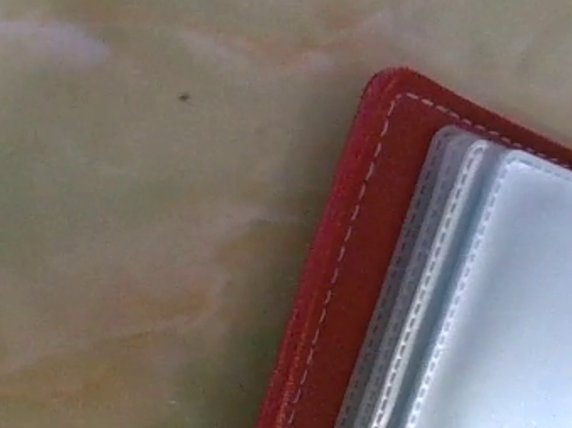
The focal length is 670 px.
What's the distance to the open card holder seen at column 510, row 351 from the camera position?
9.8 centimetres
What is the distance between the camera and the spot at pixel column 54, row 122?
8.2 centimetres
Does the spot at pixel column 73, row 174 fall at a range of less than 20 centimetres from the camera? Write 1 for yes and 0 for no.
1
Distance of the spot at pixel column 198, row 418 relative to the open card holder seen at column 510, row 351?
4.8 centimetres
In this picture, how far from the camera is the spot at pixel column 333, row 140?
9.6 centimetres
